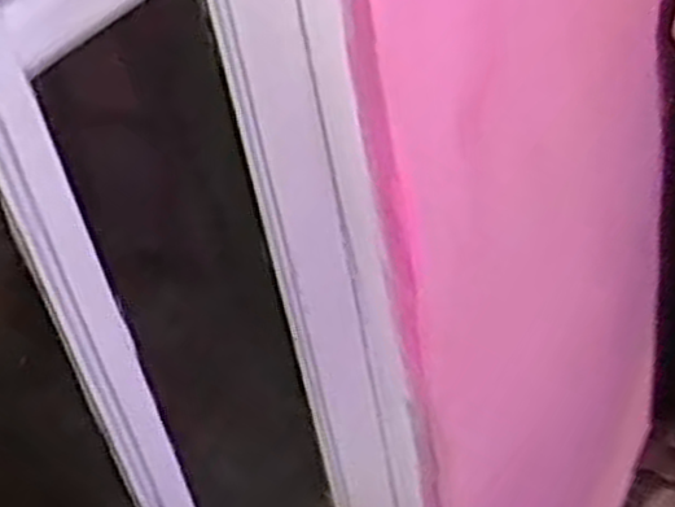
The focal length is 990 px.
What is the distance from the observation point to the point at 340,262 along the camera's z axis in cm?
69.5

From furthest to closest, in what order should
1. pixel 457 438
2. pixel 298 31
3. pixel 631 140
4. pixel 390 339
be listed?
pixel 457 438 > pixel 631 140 > pixel 390 339 > pixel 298 31

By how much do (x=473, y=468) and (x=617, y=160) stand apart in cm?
56.7

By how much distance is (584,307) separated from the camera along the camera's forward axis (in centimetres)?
164.2

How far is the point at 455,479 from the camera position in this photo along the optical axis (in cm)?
165.1

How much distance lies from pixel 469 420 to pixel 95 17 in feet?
4.313

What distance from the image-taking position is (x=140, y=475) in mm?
538

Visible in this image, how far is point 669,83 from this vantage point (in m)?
1.421

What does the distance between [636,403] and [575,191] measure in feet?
1.403

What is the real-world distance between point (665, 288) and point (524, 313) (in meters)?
0.252

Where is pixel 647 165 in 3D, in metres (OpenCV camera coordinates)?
(0.485, -0.137, 1.504)

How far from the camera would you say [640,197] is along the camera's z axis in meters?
1.544

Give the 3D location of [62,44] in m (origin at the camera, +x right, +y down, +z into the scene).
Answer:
(-0.112, -0.086, 0.417)

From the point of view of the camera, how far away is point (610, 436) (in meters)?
1.704

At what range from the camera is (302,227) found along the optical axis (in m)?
0.660

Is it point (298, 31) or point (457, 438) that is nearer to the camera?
point (298, 31)

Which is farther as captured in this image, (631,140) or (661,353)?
(661,353)

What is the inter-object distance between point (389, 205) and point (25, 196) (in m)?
0.326

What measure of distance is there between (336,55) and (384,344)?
25.1cm

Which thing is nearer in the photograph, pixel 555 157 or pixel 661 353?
pixel 555 157

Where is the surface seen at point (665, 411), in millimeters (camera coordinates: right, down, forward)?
(593, 287, 1755)

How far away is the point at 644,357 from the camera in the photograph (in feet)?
5.564

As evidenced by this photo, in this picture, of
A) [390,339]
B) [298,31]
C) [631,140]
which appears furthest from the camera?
[631,140]
